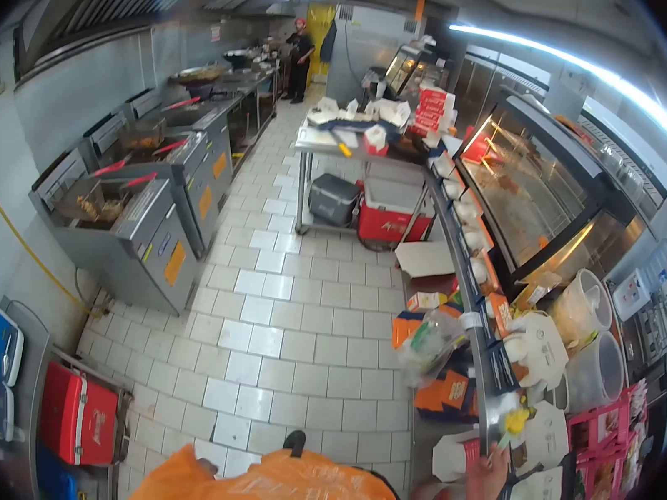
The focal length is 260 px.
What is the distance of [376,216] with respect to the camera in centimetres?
178.3

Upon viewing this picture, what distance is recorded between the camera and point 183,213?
128.9 centimetres

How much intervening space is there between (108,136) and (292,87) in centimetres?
314.3

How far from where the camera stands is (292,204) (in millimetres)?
2170

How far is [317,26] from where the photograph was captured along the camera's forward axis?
7.354 feet

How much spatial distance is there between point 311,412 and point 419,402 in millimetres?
600

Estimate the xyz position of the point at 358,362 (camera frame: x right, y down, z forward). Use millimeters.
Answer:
(155, 688, 1454)

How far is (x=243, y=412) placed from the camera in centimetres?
108.4

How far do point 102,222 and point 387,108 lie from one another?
175.0 centimetres

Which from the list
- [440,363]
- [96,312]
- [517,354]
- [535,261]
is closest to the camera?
[517,354]

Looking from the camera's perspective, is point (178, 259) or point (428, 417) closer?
point (428, 417)

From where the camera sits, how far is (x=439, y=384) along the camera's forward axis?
1.003 m

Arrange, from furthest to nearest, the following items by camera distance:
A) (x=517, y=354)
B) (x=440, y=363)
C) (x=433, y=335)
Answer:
(x=433, y=335) > (x=440, y=363) > (x=517, y=354)

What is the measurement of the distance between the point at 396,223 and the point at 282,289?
948 mm

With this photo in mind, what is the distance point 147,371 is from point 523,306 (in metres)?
1.822

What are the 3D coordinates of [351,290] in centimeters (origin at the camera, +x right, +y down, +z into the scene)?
(12.8, 28.3, 179.4)

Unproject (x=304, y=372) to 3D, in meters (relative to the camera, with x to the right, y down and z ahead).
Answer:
(-0.163, 0.722, 1.377)

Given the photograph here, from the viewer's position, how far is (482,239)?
1.018m

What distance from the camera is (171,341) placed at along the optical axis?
3.866 ft

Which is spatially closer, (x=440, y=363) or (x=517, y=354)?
(x=517, y=354)

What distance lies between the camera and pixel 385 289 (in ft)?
5.909

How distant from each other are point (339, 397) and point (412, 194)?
1375 mm

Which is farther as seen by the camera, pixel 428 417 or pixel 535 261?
pixel 428 417
